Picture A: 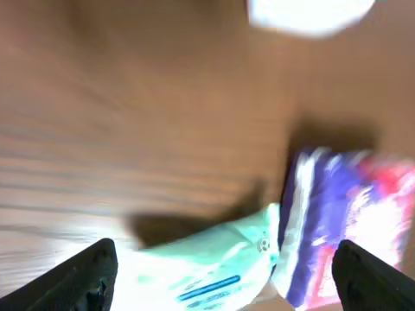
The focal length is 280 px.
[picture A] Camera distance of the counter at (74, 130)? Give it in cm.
18.4 cm
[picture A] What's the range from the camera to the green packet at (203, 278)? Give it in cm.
19.3 cm
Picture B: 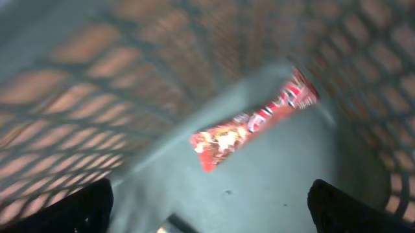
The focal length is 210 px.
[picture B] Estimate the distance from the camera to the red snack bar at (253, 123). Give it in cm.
28.9 cm
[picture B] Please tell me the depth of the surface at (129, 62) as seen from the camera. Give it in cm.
14.9 cm
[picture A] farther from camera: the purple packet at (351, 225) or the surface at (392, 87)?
the surface at (392, 87)
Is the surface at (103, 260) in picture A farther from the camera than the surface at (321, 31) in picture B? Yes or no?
no
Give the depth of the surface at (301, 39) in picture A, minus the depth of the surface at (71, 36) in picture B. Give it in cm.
12.6 cm
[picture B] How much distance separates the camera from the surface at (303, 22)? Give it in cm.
21.7 cm
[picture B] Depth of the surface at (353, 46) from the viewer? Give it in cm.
19.3 cm
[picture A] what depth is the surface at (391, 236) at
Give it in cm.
23.4 cm
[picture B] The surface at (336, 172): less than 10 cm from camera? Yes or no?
no
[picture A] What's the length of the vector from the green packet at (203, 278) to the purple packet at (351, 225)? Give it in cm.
12.0 cm
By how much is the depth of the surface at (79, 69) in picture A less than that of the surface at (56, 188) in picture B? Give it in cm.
5.3 cm
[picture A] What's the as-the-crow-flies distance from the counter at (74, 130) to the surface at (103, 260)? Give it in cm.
11.5 cm
